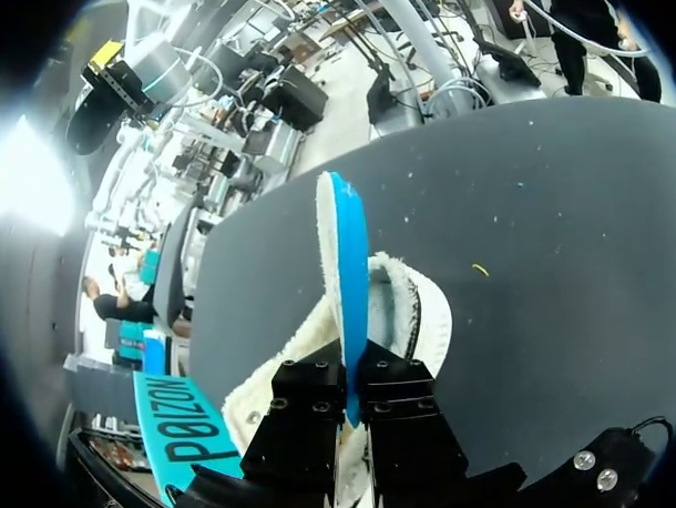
**Would you say the point at [193, 159] sits under 200in away from the camera? (Y/N)**
Y

**What's the depth to the point at [192, 232]?**
39.7in

**Tell me whether the point at [335, 168] is closer to the camera than the point at [484, 377]. (Y/N)**
N

**The point at [451, 271] vs the point at [541, 302], which is nearer the lens?**
the point at [541, 302]

**What's the distance to the point at [245, 220] from the camera position?**
15.7in

